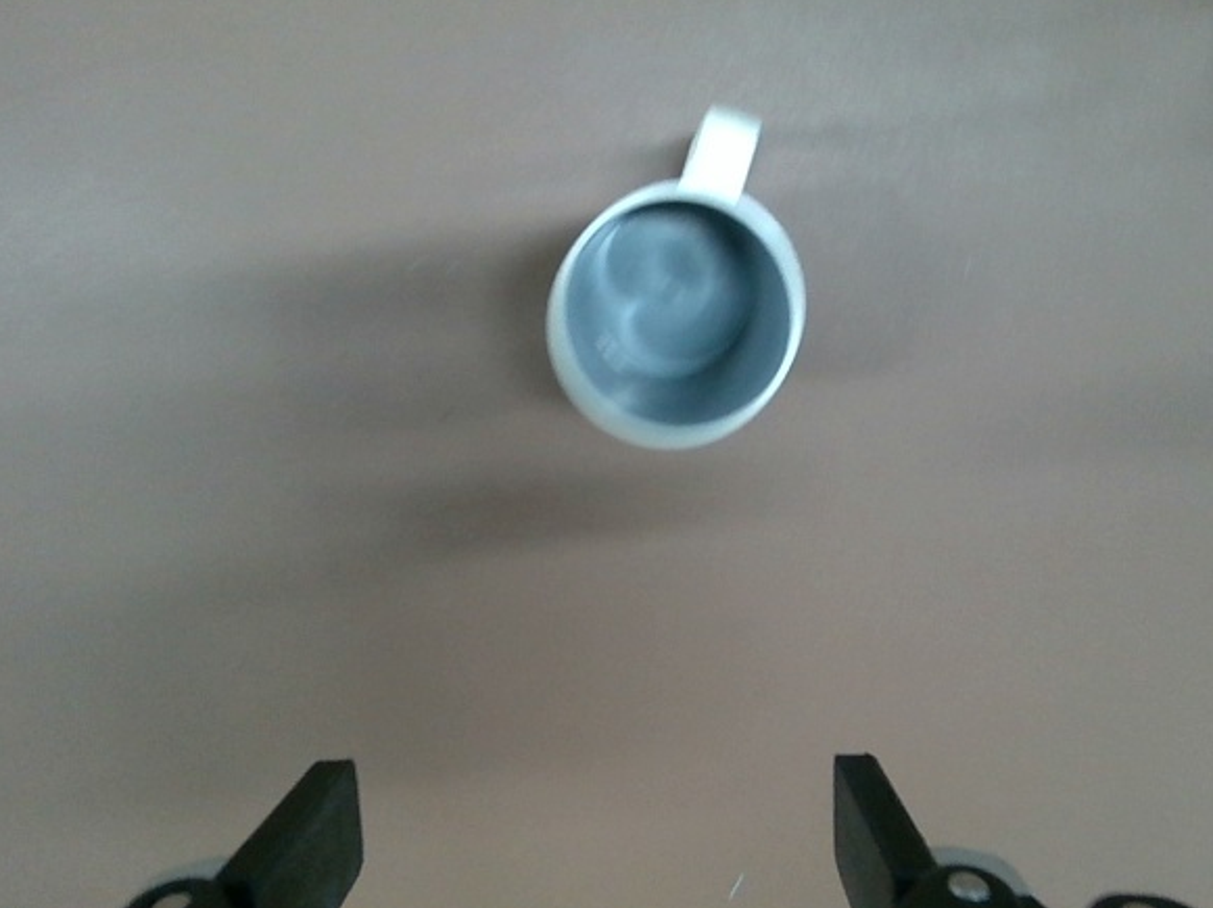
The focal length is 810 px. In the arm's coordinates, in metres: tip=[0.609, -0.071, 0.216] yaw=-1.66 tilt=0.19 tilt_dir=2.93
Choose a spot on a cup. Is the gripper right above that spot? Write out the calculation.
Cup: at (677, 295)
Where the gripper would land: (635, 459)
Gap right in the image ≈ 0.019 m
Gap up in the image ≈ 0.076 m
Image right, in the arm's axes = (cos(yaw), sin(yaw)) = (cos(-1.66), sin(-1.66)) = (-0.089, -0.996)
Image up, in the arm's axes = (-sin(yaw), cos(yaw)) = (0.996, -0.089)
Move = gap right * image right + gap up * image up = 0.019 * (-0.089, -0.996) + 0.076 * (0.996, -0.089) = (0.074, -0.026) m
New position = tip + move = (0.609, -0.071) + (0.074, -0.026) = (0.683, -0.097) m
Distance to move = sqrt(0.074^2 + (-0.026)^2) = 0.078 m
Lined up (within 0.02 m)? 0.078 >= 0.02, so no
